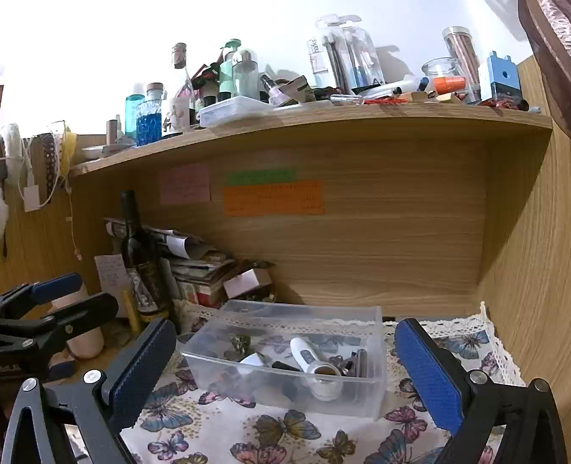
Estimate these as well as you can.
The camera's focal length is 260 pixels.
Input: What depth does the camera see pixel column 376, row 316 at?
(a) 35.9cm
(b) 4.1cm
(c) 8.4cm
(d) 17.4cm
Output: (a) 35.9cm
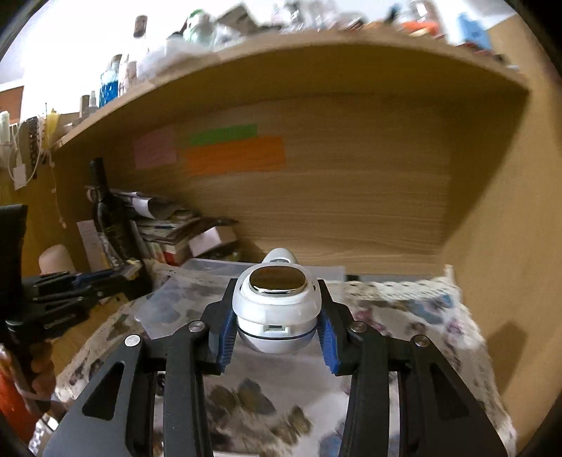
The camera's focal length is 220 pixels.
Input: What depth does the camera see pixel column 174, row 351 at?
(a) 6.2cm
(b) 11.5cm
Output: (a) 6.2cm
